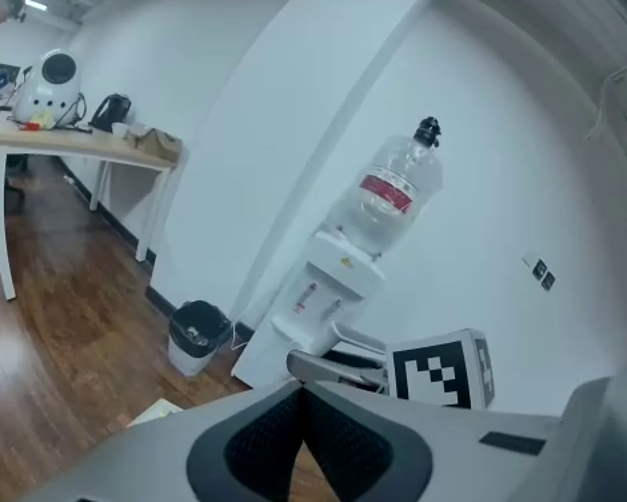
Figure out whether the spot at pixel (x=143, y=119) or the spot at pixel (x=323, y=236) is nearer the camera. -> Weighing the spot at pixel (x=323, y=236) against the spot at pixel (x=143, y=119) for camera distance, the nearer is the spot at pixel (x=323, y=236).
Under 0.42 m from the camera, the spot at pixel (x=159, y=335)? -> no
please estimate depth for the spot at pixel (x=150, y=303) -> From the lens, the spot at pixel (x=150, y=303) is about 0.937 m away.
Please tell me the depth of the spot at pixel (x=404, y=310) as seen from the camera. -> Relative to the camera, the spot at pixel (x=404, y=310) sits at a depth of 0.974 m.
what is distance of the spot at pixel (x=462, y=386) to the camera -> Along the camera's viewing axis, the spot at pixel (x=462, y=386) is 0.102 m out.
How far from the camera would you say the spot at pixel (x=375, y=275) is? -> Seen from the camera, the spot at pixel (x=375, y=275) lies at a depth of 0.686 m.
